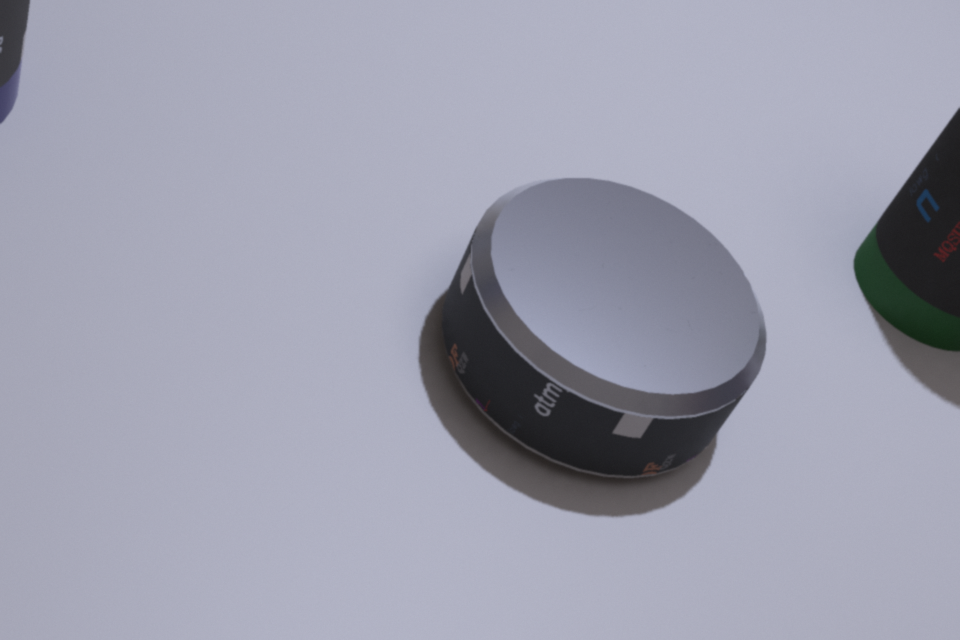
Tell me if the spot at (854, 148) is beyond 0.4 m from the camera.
yes
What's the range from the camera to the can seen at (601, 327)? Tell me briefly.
I'd say 0.382 m.
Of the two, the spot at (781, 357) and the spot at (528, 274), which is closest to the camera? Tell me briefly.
Going with the spot at (528, 274).
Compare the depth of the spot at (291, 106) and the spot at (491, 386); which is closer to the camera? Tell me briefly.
The closer one is the spot at (491, 386).
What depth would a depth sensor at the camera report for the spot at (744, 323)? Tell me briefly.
0.401 m.
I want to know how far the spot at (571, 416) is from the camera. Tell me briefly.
That's 0.376 m.
